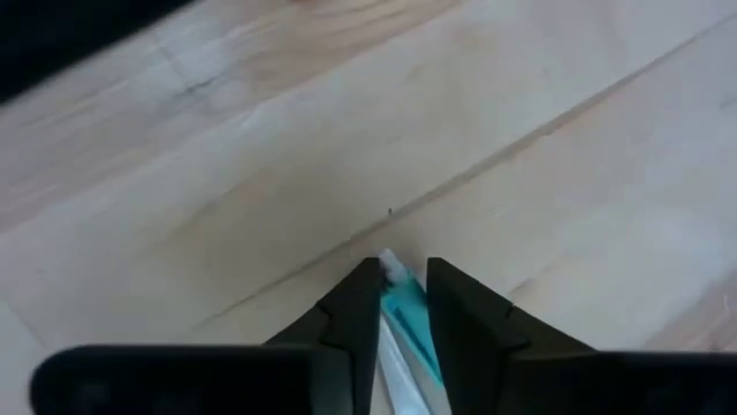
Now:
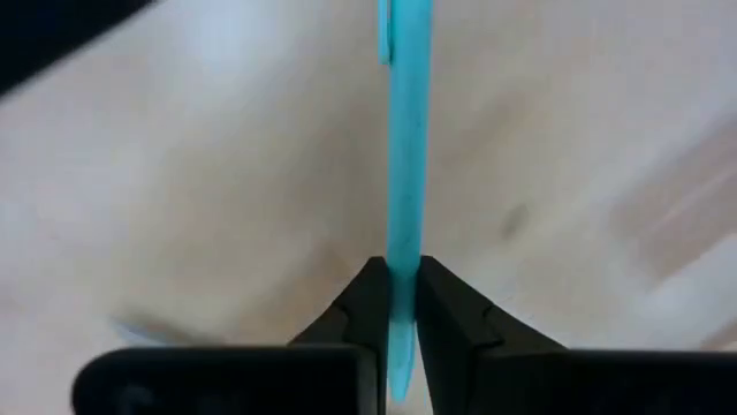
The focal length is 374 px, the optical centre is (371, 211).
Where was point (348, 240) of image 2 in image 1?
hidden
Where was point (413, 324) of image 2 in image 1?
on the gripper
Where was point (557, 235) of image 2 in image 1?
hidden
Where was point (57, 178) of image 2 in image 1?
[41, 282]
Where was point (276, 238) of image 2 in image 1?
hidden
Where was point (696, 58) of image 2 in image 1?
[653, 243]
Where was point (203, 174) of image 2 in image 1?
[218, 296]
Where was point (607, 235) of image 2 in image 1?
hidden
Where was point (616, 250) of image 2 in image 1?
hidden
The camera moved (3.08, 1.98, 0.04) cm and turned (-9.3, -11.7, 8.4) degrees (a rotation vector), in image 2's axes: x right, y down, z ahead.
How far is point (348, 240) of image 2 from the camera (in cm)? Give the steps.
In image 1: hidden, so can't triangulate
Depth by eye: about 11.4 cm
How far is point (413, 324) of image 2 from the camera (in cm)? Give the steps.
In image 1: it moves with the camera, so can't triangulate
Depth by eye: about 9.6 cm
